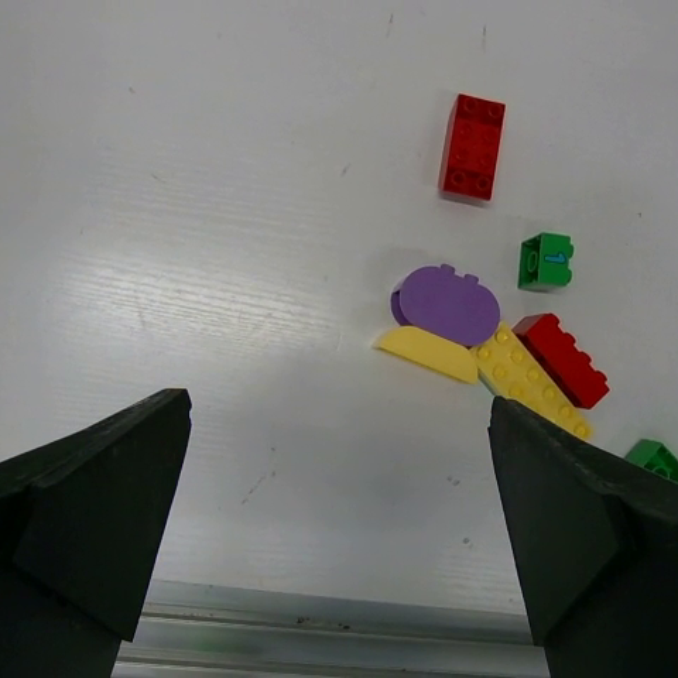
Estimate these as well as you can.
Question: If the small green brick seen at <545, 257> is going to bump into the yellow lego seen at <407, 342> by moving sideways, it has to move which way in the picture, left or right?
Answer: left

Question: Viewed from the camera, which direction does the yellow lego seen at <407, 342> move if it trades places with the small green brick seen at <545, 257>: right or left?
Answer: right

